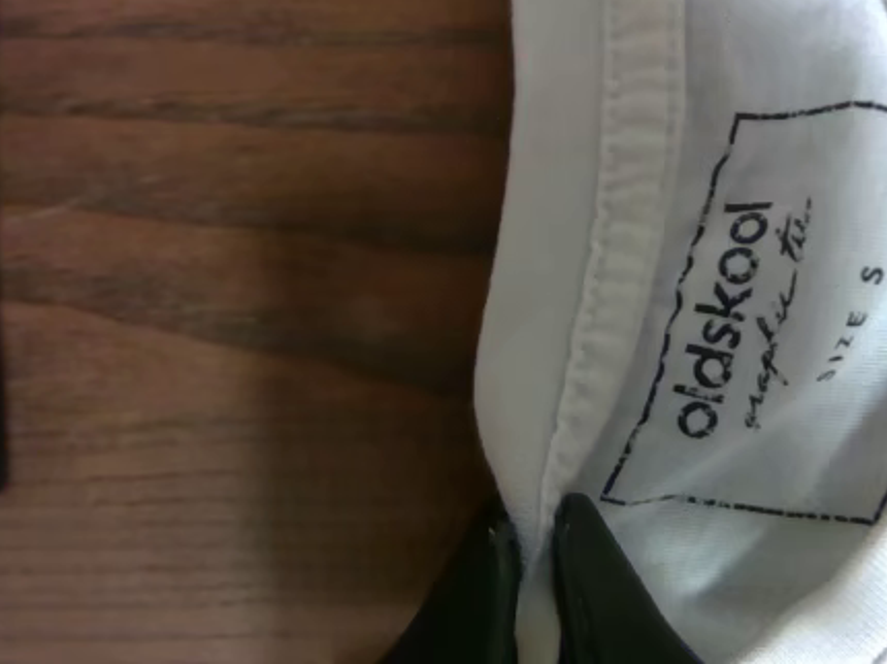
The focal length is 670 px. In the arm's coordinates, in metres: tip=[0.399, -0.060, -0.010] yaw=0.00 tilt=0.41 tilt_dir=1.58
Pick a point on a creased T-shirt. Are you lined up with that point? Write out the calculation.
Creased T-shirt: at (836, 324)
Going straight down, the gripper lands at: (530, 529)
Offset right in the picture ≈ 0.041 m
Offset up in the picture ≈ 0.030 m
Picture right, in the arm's axes = (cos(yaw), sin(yaw)) = (cos(0.00), sin(0.00)) = (1.000, 0.000)
Picture up, in the arm's axes = (-sin(yaw), cos(yaw)) = (0.000, 1.000)
Move = offset right × picture right + offset up × picture up = 0.041 × (1.000, 0.000) + 0.030 × (0.000, 1.000) = (0.041, 0.030) m
New position = tip + move = (0.399, -0.060) + (0.041, 0.030) = (0.440, -0.030) m
Distance to move = √(0.041² + 0.030²) = 0.051 m
Lined up (within 0.02 m)? 0.051 ≥ 0.02, so no
